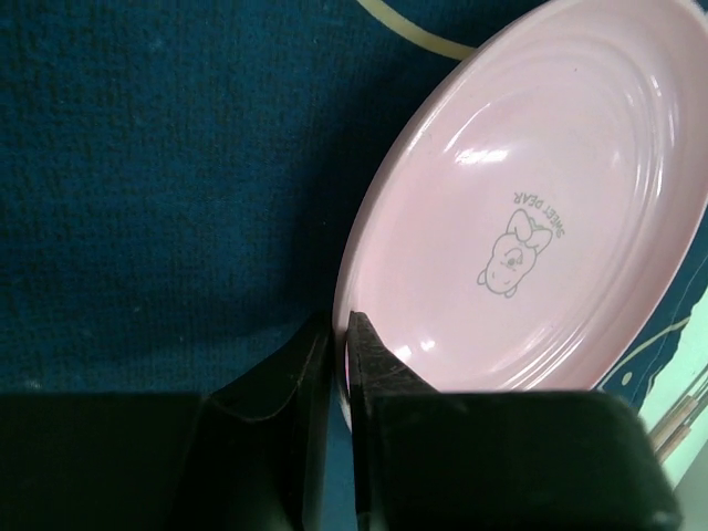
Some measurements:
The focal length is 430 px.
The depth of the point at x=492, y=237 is 0.175 meters.
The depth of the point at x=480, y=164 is 0.153 meters.
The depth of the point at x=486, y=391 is 0.223 meters.
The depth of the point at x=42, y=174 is 0.100 meters.
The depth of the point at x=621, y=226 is 0.211 meters.
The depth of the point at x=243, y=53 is 0.108 meters.
